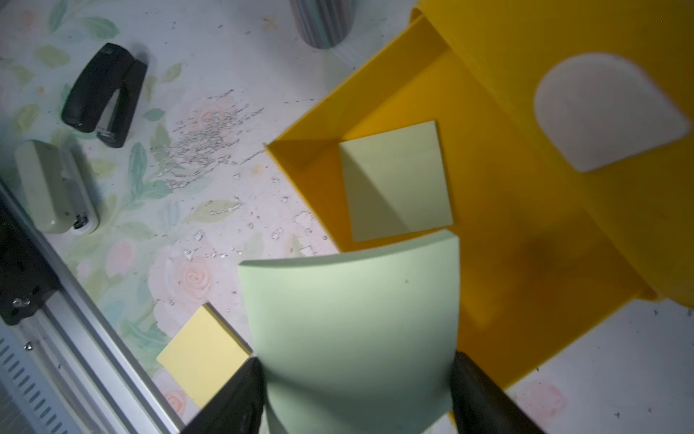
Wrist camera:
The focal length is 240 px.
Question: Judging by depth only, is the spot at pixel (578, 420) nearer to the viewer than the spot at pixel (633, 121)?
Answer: no

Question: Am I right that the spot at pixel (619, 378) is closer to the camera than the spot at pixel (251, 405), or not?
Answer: no

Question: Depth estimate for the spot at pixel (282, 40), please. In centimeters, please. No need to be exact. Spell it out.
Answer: thirty centimetres

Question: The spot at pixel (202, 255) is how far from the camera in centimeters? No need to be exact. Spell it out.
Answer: twenty-nine centimetres

